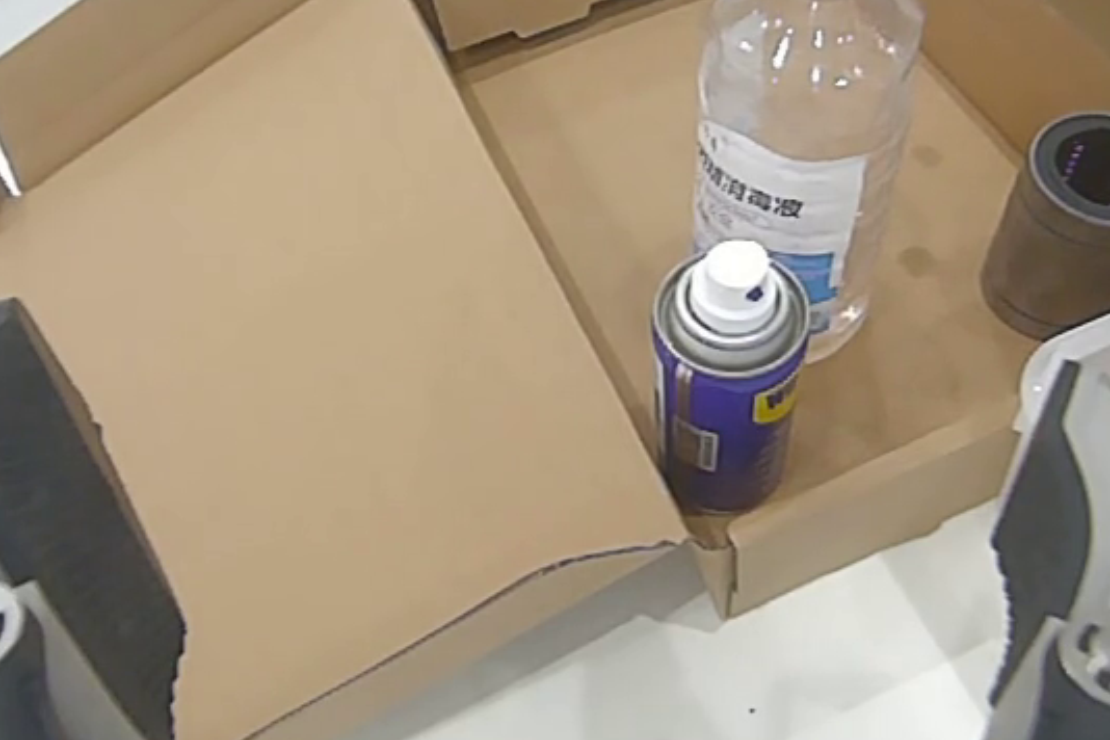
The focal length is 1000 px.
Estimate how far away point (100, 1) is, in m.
0.429
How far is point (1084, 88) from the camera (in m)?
0.371
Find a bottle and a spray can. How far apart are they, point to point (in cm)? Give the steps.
Bottle: at (807, 92), depth ≈ 26.9 cm
Spray can: at (726, 383), depth ≈ 27.2 cm
Gap in the image plane ≈ 8.2 cm
Depth gap = 27.2 - 26.9 = 0.3 cm
Total distance = √(gap in the image plane² + depth gap²) = √(8.2² + 0.3²) = 8.2 cm
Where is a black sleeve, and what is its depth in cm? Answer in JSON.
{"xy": [1090, 213], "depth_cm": 31.3}
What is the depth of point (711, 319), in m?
0.266
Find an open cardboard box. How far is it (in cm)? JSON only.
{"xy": [323, 341], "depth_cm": 34.9}
